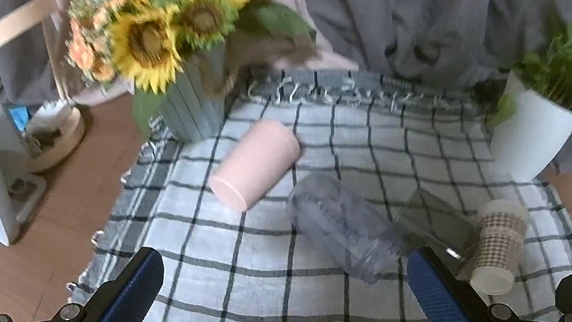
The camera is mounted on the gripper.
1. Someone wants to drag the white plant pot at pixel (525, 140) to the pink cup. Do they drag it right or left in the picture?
left
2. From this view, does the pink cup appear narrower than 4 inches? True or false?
true
